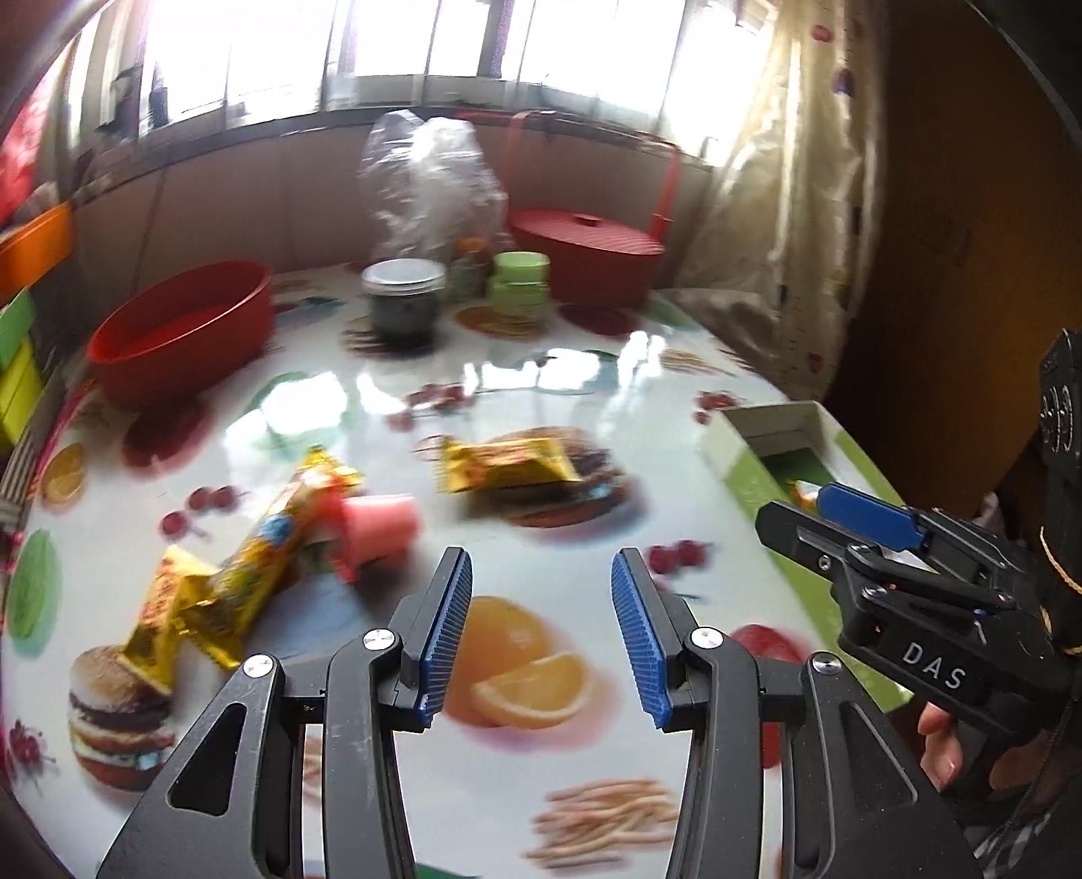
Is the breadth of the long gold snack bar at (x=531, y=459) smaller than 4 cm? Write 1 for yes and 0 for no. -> 1
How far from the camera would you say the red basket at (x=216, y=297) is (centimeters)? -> Approx. 34.9 cm
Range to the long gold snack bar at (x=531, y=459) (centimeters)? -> Approx. 24.1 cm
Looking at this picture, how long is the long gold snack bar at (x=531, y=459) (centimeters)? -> Approx. 8.0 cm
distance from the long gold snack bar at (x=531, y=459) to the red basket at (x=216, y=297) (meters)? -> Approx. 0.426 m
